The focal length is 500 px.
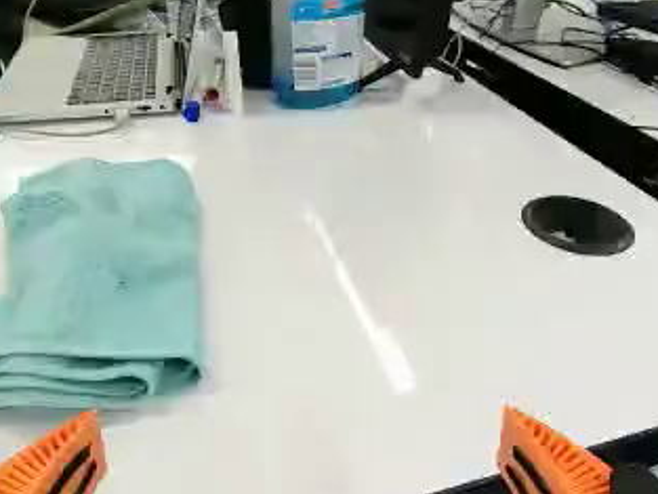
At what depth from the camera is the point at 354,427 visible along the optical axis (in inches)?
10.32

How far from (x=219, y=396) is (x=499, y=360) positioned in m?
0.17

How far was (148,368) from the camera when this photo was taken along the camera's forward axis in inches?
10.41

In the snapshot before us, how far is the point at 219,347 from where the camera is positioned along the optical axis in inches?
12.01

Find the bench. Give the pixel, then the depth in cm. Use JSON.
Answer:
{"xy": [333, 314], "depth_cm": 33.4}

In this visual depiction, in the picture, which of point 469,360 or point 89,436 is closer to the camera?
point 89,436

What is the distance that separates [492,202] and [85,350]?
1.169 ft

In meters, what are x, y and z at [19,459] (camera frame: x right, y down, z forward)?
(-0.090, 0.062, 0.134)

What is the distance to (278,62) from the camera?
60.7cm

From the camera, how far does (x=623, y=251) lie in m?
0.41

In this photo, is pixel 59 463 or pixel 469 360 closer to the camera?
pixel 59 463

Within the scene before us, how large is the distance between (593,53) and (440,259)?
0.56 meters

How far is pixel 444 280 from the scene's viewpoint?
370mm

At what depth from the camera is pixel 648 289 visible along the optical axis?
0.37 metres

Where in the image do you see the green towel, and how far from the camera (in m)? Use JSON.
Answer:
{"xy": [89, 289], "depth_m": 0.295}

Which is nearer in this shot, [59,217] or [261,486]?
[261,486]

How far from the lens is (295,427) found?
0.852ft

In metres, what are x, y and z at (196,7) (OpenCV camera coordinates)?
(-0.138, -0.244, 0.545)

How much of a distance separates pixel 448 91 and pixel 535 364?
464 mm
